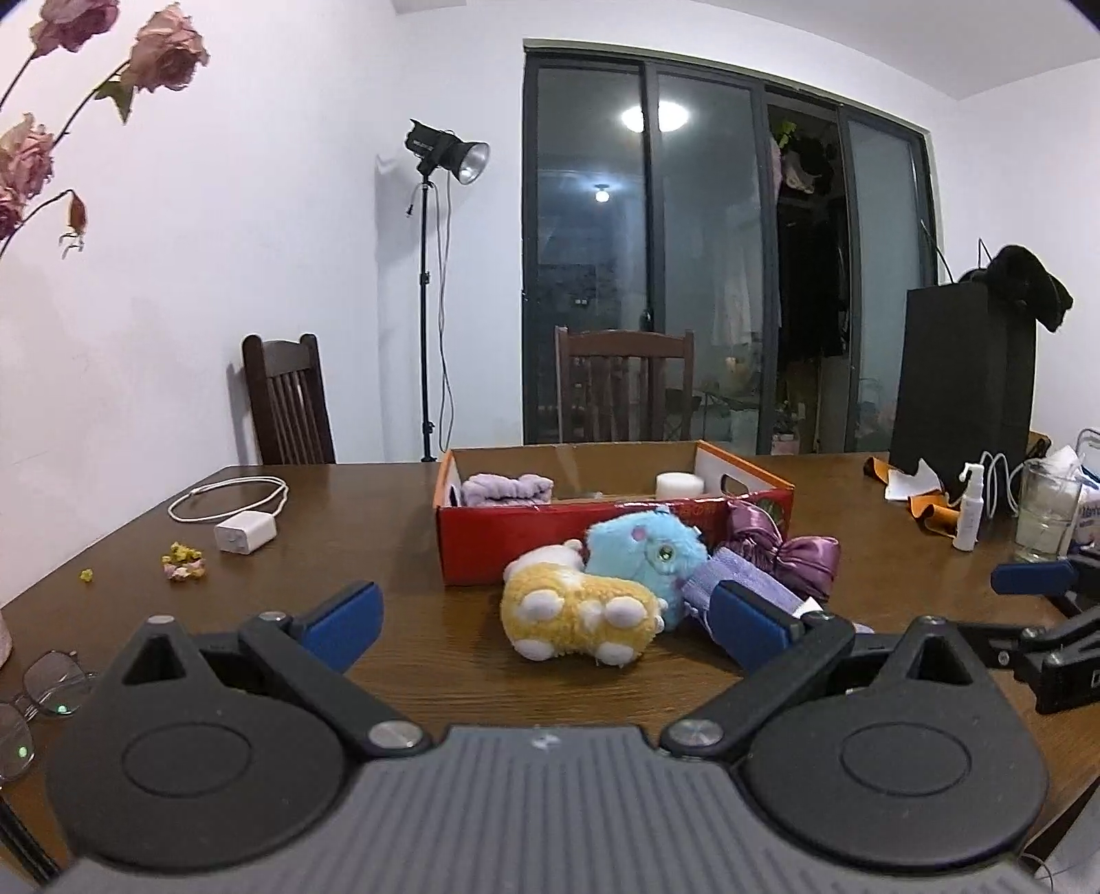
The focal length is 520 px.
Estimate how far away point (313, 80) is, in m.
0.999
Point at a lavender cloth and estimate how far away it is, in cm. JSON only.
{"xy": [506, 490], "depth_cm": 56.7}
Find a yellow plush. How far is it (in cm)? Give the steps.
Pixel: (578, 613)
Opposite edges: (501, 600), (662, 611)
Span in the image = sqrt((662 - 501)**2 + (611 - 600)**2) = 161 px
Real span ~ 10.2 cm
Depth = focal length * real span / span in the image = 520 * 10.2 / 161 = 32.9 cm
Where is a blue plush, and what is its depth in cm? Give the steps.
Pixel: (643, 551)
Opposite edges: (600, 522), (686, 581)
Span in the image = sqrt((686 - 600)**2 + (581 - 522)**2) = 104 px
Real span ~ 7.5 cm
Depth = focal length * real span / span in the image = 520 * 7.5 / 104 = 37.5 cm
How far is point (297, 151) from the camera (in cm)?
101.5
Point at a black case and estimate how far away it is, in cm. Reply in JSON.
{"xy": [963, 378], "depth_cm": 56.1}
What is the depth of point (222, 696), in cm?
5.9
